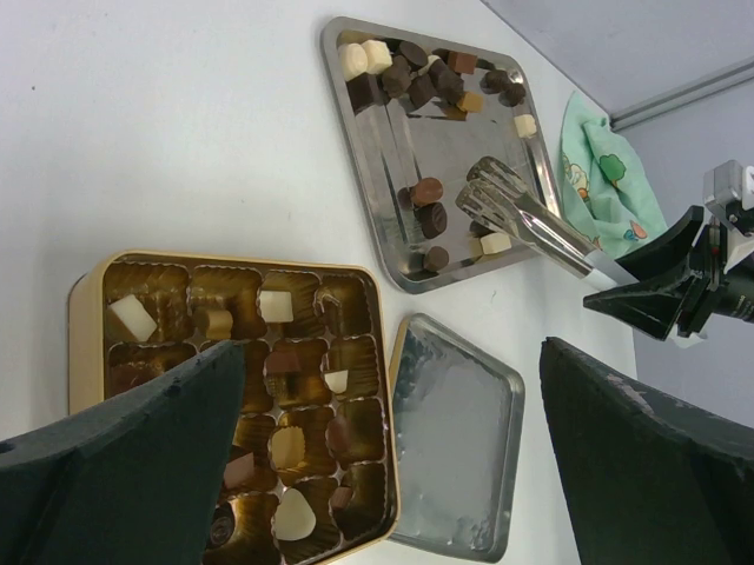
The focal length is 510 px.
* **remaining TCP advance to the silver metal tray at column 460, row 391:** 148 millimetres
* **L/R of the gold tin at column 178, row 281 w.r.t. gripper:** left
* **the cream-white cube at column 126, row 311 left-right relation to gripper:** left
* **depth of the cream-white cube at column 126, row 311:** 266 millimetres
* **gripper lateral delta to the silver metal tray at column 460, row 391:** right 63 millimetres
